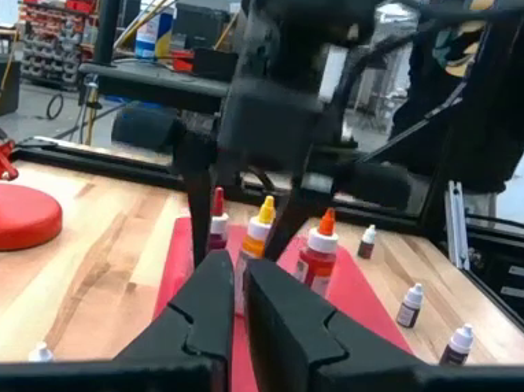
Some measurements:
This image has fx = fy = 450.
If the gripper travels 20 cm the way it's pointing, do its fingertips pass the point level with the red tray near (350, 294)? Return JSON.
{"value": false}
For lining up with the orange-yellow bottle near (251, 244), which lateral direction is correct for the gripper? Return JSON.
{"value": "right"}
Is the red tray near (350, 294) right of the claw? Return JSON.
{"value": true}
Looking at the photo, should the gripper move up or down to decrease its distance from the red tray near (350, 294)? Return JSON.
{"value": "down"}
